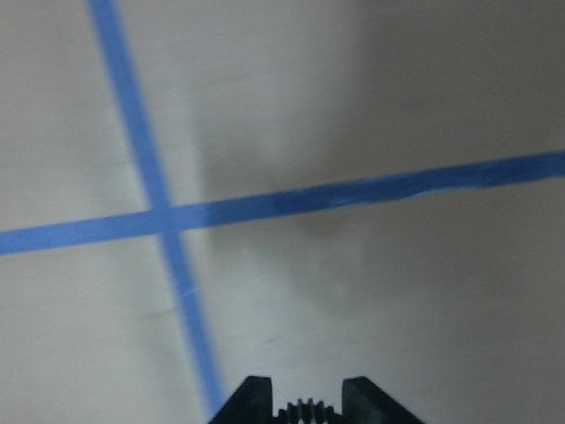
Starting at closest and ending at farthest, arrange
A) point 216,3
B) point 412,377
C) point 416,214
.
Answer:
point 216,3
point 416,214
point 412,377

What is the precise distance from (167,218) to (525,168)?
0.447 ft

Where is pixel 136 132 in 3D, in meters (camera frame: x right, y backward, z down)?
(-0.055, -0.197, -0.030)

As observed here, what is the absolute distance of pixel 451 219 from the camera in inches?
8.02

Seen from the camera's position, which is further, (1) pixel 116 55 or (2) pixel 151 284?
(2) pixel 151 284

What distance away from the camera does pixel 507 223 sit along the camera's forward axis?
20.3 centimetres

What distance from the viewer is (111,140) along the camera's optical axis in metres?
0.198

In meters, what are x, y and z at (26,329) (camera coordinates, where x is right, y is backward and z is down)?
(-0.110, -0.224, 0.051)

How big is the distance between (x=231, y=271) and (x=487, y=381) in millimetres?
117

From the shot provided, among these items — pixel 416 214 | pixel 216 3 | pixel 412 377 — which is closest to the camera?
pixel 216 3

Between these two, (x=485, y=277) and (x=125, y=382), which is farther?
(x=125, y=382)

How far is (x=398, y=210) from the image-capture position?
0.667ft

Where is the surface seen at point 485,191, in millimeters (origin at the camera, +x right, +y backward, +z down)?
(76, -200, -8)

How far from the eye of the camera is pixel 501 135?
0.193m

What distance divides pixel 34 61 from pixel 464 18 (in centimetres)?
15.4

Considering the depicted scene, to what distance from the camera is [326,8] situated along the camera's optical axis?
18.2 centimetres

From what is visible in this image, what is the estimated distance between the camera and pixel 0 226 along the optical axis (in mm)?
210

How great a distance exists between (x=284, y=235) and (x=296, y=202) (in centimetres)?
1.4

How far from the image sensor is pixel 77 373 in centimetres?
23.0

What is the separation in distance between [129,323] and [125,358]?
0.018 m

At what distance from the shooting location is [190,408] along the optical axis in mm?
234
